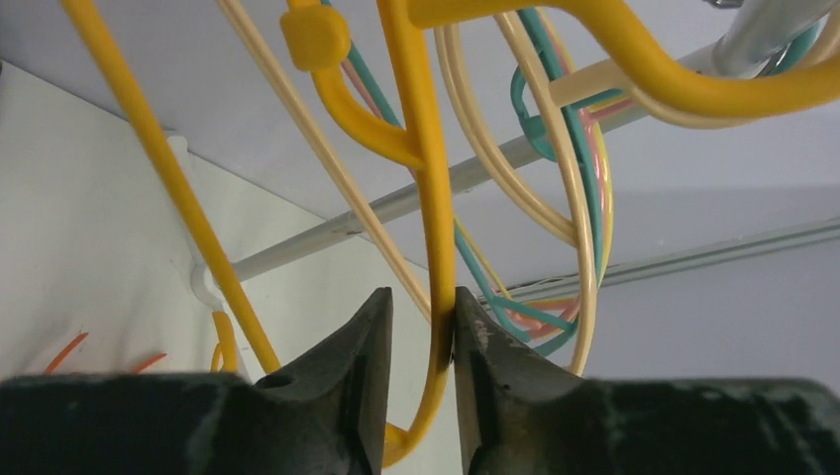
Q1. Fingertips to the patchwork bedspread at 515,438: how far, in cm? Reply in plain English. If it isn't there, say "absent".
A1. absent

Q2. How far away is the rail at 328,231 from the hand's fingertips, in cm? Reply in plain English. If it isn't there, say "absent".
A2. The gap between the jaw tips and the rail at 328,231 is about 26 centimeters.

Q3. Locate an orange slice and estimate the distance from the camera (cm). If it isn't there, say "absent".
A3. absent

